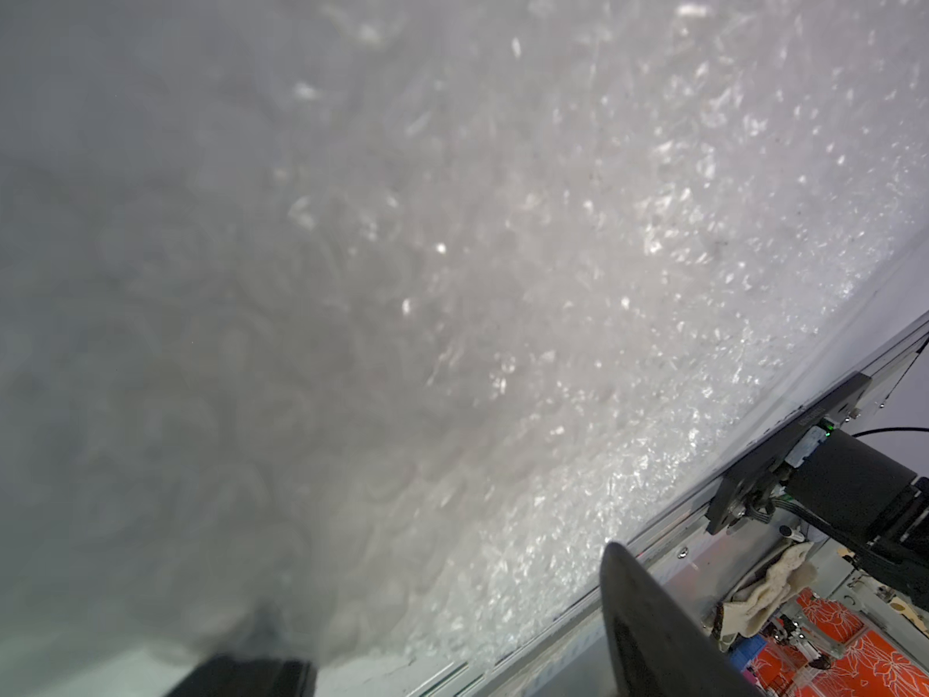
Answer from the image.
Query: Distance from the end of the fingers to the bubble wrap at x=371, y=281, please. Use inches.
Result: 2.7 inches
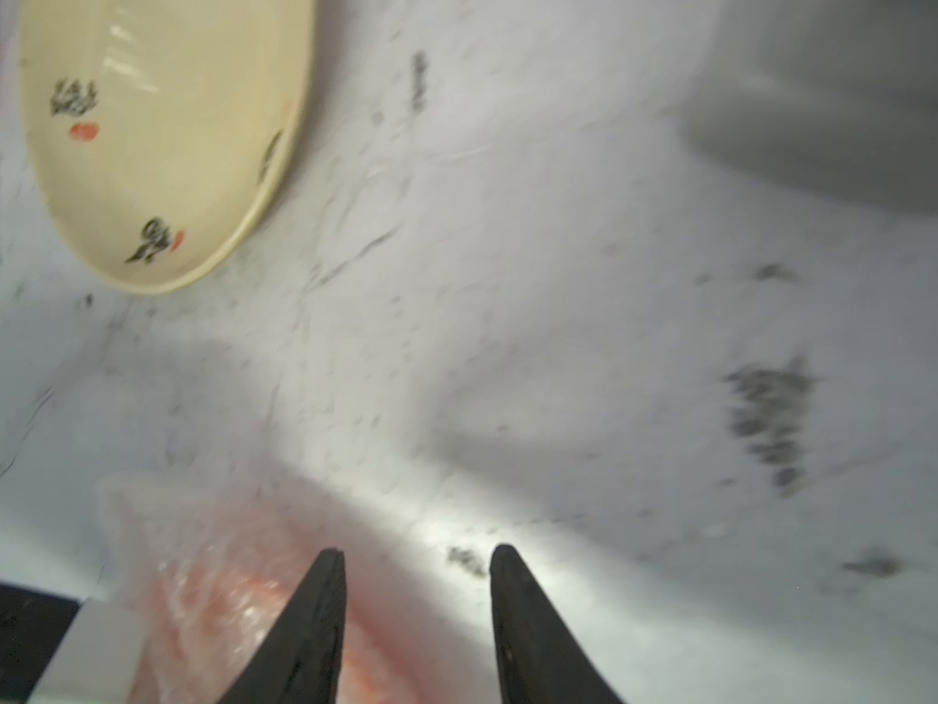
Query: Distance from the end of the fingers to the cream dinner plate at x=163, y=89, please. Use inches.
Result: 7.2 inches
